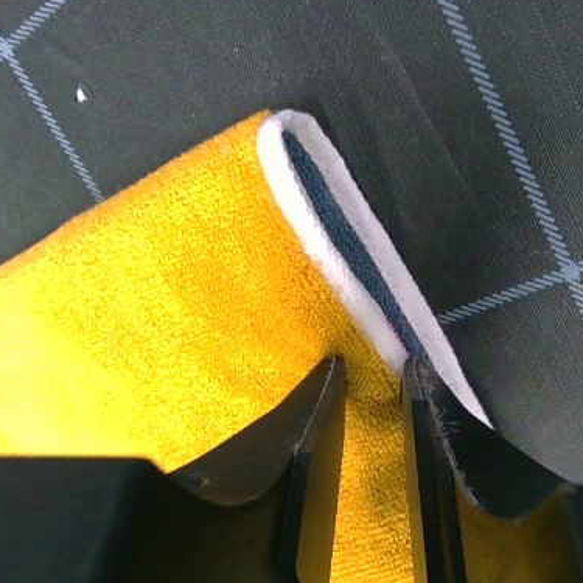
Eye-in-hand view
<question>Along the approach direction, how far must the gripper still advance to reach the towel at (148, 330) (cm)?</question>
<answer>1.2 cm forward.</answer>
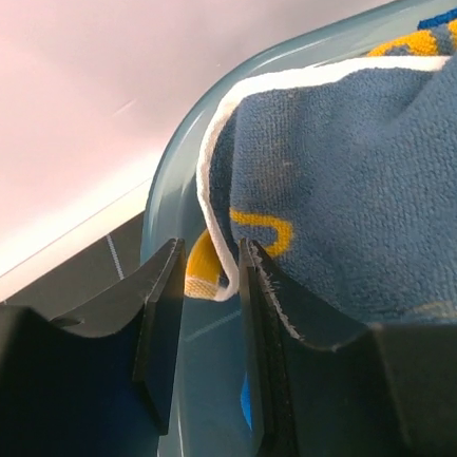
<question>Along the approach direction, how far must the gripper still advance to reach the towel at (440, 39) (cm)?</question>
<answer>3.5 cm forward.</answer>
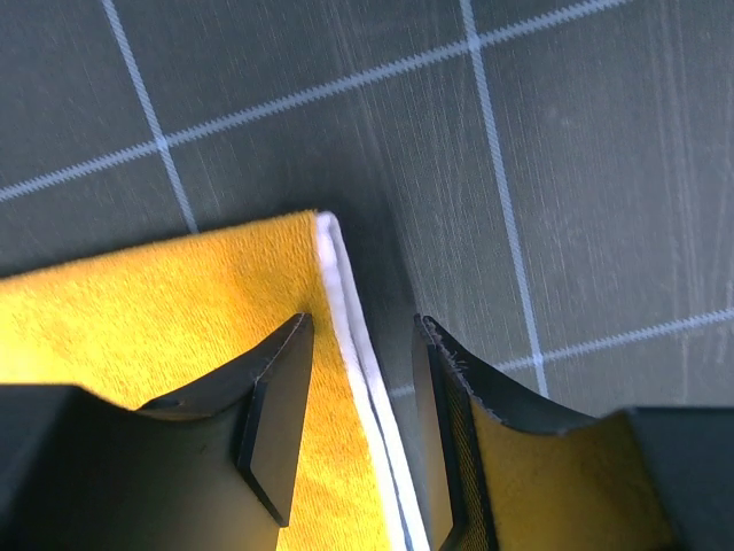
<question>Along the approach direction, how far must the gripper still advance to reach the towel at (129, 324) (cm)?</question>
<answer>0.6 cm forward.</answer>
